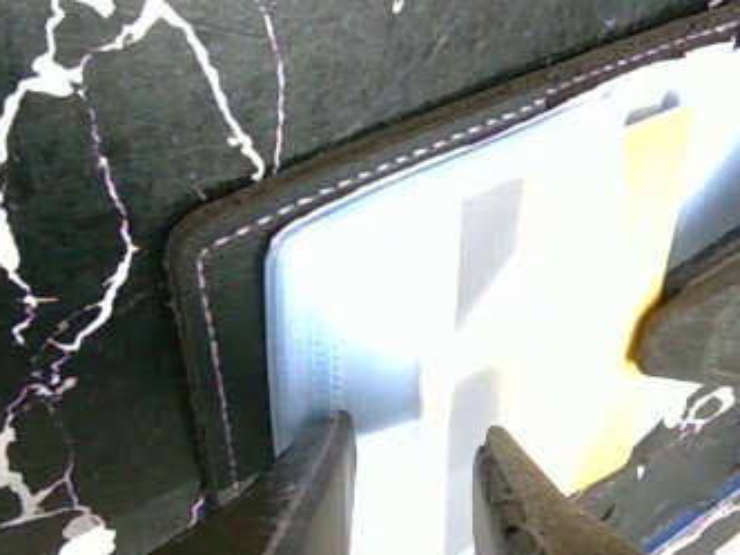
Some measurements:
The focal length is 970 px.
how far away is point (x=498, y=524) from the camera in this shot
In millimeters, please. No need to be exact. Answer in a sentence.
Answer:
The distance from the camera to point (x=498, y=524) is 104 mm.
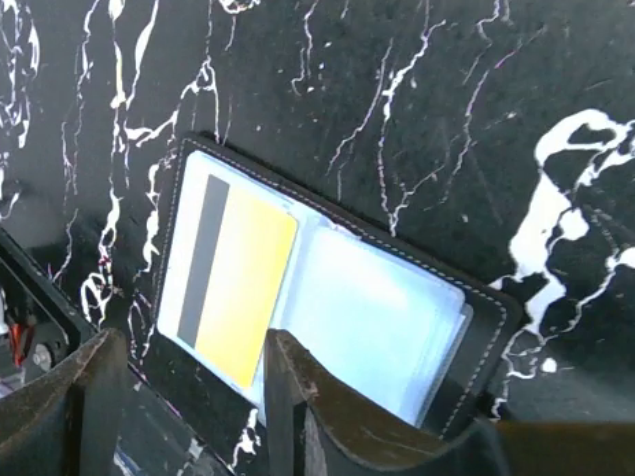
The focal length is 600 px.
how far away is point (x=277, y=302) from the camera in this shot
In millimeters, please. No need to be exact. Answer in a sentence.
Answer:
The distance from the camera to point (x=277, y=302) is 242 mm.
